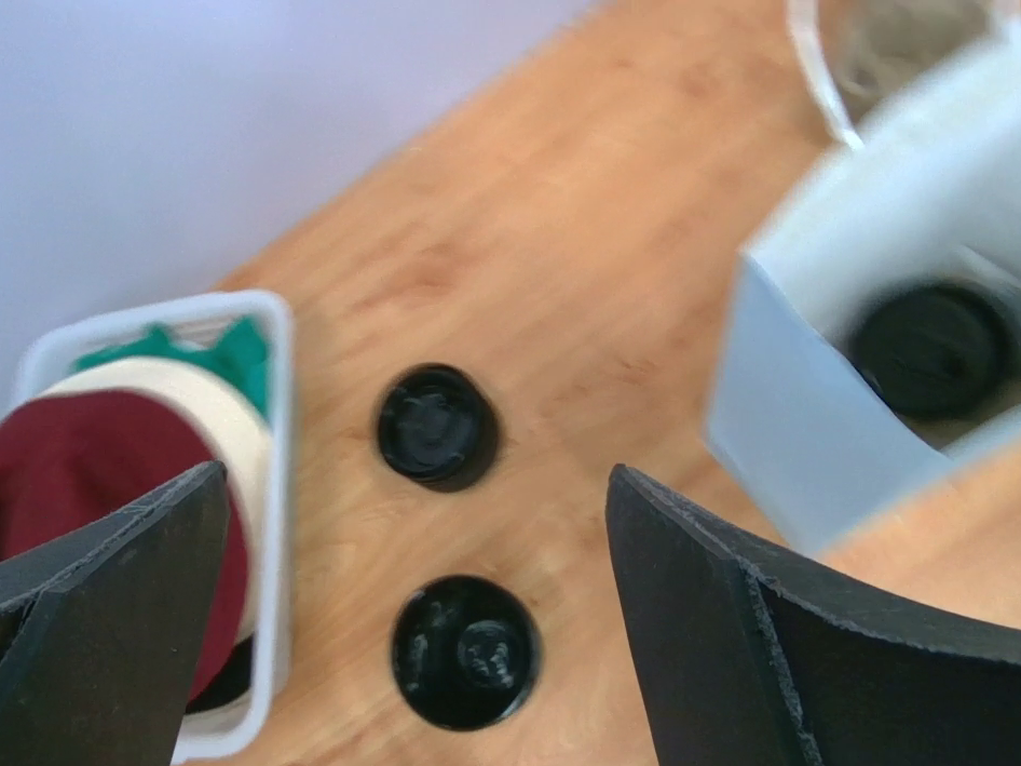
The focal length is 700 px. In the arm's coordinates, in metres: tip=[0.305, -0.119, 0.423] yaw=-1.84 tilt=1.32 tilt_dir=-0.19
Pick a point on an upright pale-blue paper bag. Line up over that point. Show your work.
Upright pale-blue paper bag: at (822, 439)
Spot straight below the gripper: (592, 649)
Error right in the image ≈ 0.132 m
Error up in the image ≈ 0.075 m
Image right, in the arm's axes = (cos(yaw), sin(yaw)) = (cos(-1.84), sin(-1.84)) = (-0.266, -0.964)
Image up, in the arm's axes = (-sin(yaw), cos(yaw)) = (0.964, -0.266)
Move = error right × image right + error up × image up = 0.132 × (-0.266, -0.964) + 0.075 × (0.964, -0.266) = (0.037, -0.147) m
New position = tip + move = (0.305, -0.119) + (0.037, -0.147) = (0.342, -0.266) m
Length of the move = √(0.037² + (-0.147)²) = 0.152 m
Lined up before moving (within 0.02 m)? 0.152 ≥ 0.02, so no
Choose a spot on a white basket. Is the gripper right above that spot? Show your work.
White basket: at (278, 487)
Spot straight below the gripper: (592, 649)
Error right in the image ≈ -0.206 m
Error up in the image ≈ 0.109 m
Image right, in the arm's axes = (cos(yaw), sin(yaw)) = (cos(-1.84), sin(-1.84)) = (-0.266, -0.964)
Image up, in the arm's axes = (-sin(yaw), cos(yaw)) = (0.964, -0.266)
Move = error right × image right + error up × image up = -0.206 × (-0.266, -0.964) + 0.109 × (0.964, -0.266) = (0.160, 0.170) m
New position = tip + move = (0.305, -0.119) + (0.160, 0.170) = (0.465, 0.051) m
Length of the move = √(0.160² + 0.170²) = 0.233 m
Lined up (within 0.02 m)? 0.233 ≥ 0.02, so no
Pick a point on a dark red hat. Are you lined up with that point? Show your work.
Dark red hat: at (43, 487)
Spot straight below the gripper: (592, 649)
Error right in the image ≈ -0.297 m
Error up in the image ≈ 0.080 m
Image right, in the arm's axes = (cos(yaw), sin(yaw)) = (cos(-1.84), sin(-1.84)) = (-0.266, -0.964)
Image up, in the arm's axes = (-sin(yaw), cos(yaw)) = (0.964, -0.266)
Move = error right × image right + error up × image up = -0.297 × (-0.266, -0.964) + 0.080 × (0.964, -0.266) = (0.156, 0.265) m
New position = tip + move = (0.305, -0.119) + (0.156, 0.265) = (0.461, 0.146) m
Length of the move = √(0.156² + 0.265²) = 0.308 m
Lined up (within 0.02 m)? 0.308 ≥ 0.02, so no
